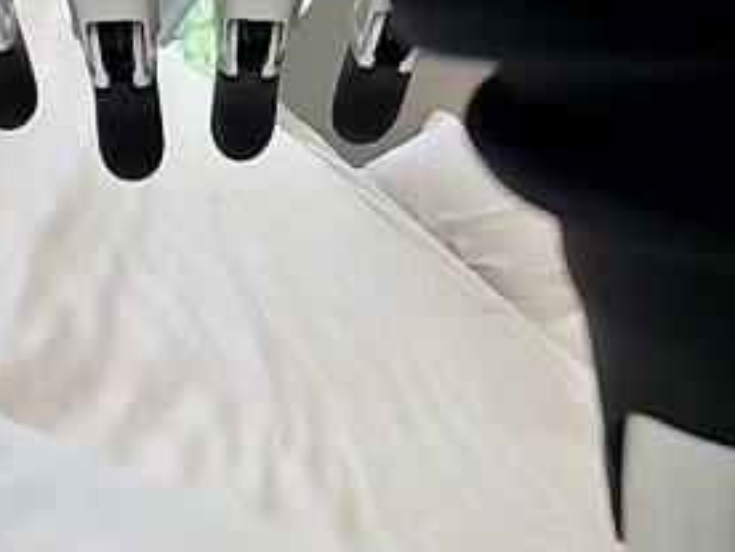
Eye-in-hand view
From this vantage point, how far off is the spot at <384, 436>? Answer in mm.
506 millimeters

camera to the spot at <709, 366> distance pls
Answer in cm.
6.8 centimeters

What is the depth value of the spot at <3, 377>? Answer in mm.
266 millimeters

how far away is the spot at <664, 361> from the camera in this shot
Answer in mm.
70 millimeters

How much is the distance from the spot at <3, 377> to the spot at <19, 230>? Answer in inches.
4.1 inches

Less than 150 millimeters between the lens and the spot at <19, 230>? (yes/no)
no

